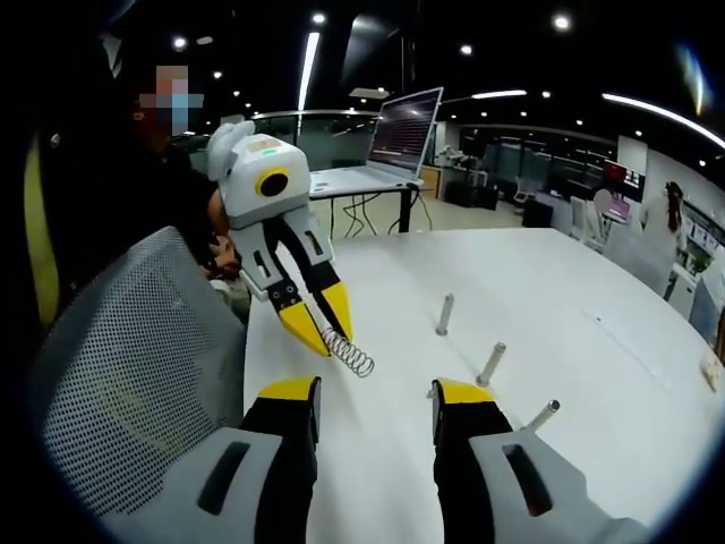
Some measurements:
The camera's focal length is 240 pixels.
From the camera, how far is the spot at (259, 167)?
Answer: Depth: 14.1 centimeters.
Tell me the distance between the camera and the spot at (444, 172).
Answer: About 433.8 centimeters from the camera.
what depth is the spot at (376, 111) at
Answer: Depth: 470.5 centimeters.
